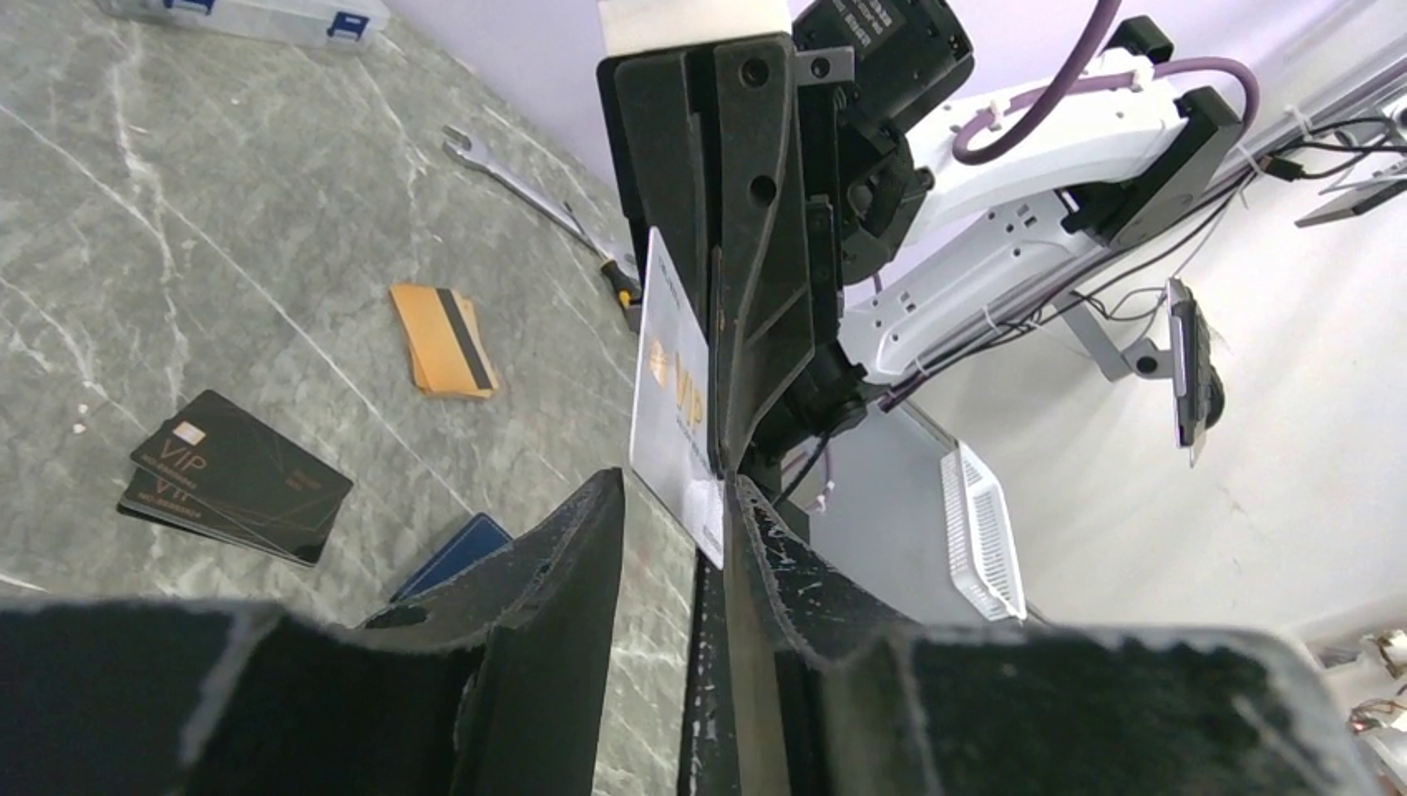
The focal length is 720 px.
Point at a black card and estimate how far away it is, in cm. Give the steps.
Location: (218, 455)
Edges: (221, 512), (273, 430)
Apparent span = sqrt((273 - 221)^2 + (512 - 430)^2) = 97 px
Actual span: about 5.0 cm
Depth = focal length * actual span / apparent span = 720 * 5.0 / 97 = 37.1 cm
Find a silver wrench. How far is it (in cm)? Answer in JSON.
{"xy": [467, 150], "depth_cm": 63.5}
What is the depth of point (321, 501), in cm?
36.9
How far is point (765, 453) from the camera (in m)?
0.667
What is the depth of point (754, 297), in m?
0.218
